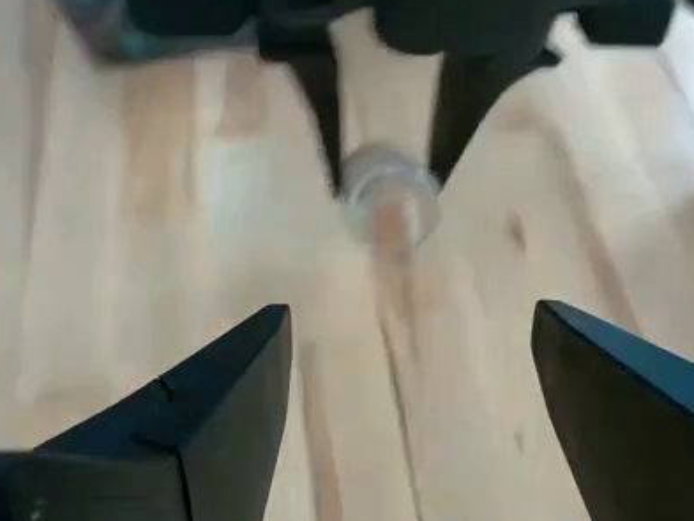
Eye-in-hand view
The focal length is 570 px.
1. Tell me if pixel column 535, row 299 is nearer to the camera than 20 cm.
Nope
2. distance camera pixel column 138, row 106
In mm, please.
348 mm
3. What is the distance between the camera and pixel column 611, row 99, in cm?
35.9 cm
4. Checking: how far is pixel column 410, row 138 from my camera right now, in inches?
13.4 in
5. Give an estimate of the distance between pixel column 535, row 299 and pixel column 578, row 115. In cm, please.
13.3 cm
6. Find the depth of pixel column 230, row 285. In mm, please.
298 mm
